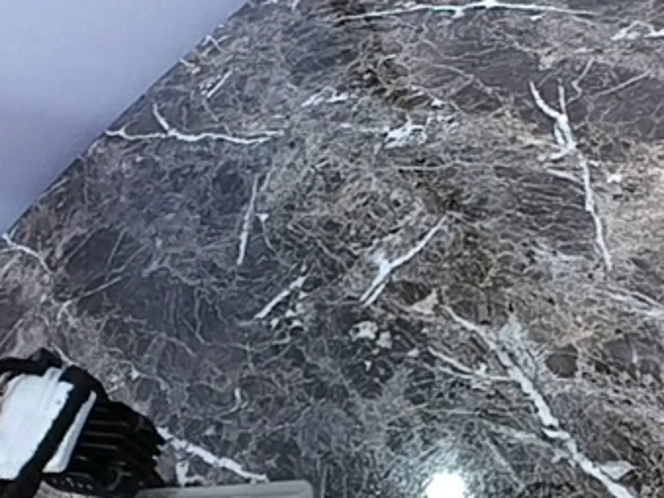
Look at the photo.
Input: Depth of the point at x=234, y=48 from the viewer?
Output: about 27.5 inches
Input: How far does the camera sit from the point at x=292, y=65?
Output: about 23.9 inches
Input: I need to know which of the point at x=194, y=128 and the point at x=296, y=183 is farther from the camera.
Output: the point at x=194, y=128
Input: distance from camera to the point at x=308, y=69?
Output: about 23.1 inches
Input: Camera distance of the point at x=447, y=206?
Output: about 15.4 inches
